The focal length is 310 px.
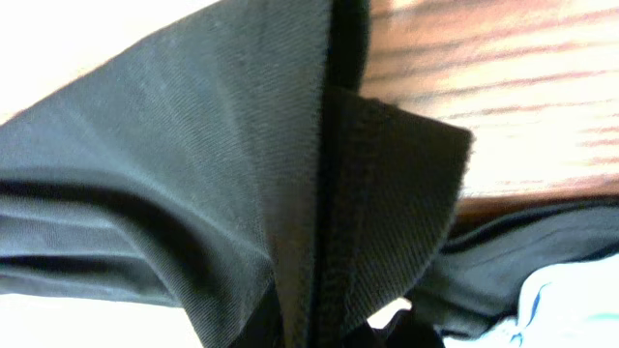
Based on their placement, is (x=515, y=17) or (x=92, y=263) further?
(x=92, y=263)

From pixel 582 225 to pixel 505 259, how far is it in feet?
0.099

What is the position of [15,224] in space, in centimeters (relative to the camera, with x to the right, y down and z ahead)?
(-17.8, 3.2, 19.1)

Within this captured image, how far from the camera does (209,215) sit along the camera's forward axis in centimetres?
14.9

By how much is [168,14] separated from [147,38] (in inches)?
0.52

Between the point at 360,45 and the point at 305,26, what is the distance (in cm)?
1.9

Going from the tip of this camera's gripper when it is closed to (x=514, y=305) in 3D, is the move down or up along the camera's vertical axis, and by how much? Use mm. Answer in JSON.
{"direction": "down", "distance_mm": 28}

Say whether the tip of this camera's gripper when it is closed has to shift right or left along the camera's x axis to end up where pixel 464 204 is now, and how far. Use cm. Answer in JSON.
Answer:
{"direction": "right", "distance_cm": 6.5}

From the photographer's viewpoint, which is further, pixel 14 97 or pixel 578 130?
pixel 14 97

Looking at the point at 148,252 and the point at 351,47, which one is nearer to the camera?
the point at 351,47

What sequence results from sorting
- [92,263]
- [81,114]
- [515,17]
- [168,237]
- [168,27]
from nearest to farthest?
[515,17] < [168,27] < [81,114] < [168,237] < [92,263]

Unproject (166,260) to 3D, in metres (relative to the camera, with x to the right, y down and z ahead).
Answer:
(-0.076, 0.048, 0.170)

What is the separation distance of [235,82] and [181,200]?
0.071 m

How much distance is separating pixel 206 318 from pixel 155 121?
0.370ft

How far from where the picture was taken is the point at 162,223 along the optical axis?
0.167 meters

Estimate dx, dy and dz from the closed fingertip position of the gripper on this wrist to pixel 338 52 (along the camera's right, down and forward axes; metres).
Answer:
(0.011, -0.075, 0.010)

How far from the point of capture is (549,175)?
0.377 feet

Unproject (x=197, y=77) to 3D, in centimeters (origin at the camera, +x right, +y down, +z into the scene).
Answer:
(-4.1, -3.6, 11.7)

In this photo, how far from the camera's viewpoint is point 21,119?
0.491 feet

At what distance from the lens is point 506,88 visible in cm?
10.1

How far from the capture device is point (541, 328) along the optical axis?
14.7 cm

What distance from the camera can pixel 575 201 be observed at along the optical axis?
0.383 ft

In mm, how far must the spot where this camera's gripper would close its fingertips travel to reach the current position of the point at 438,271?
77

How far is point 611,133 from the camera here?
10.2 centimetres

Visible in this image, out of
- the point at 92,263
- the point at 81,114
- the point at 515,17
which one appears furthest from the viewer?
the point at 92,263

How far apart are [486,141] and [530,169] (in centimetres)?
2.1

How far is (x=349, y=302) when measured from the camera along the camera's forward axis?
0.230 feet
